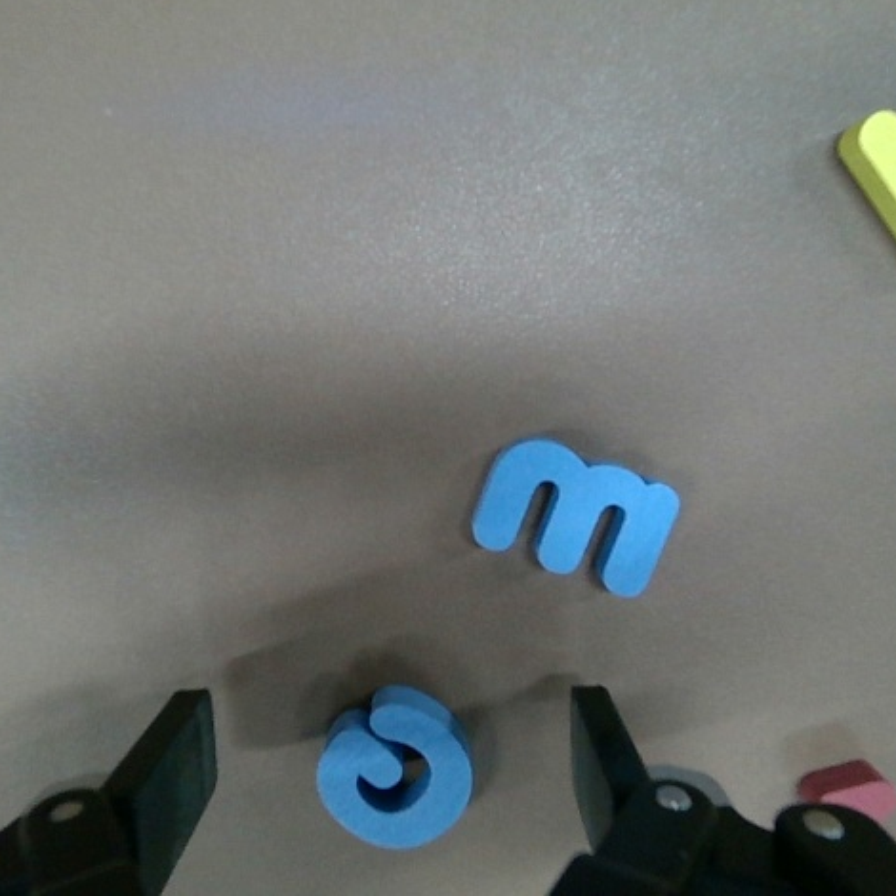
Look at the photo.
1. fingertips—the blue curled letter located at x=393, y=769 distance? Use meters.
around 0.015 m
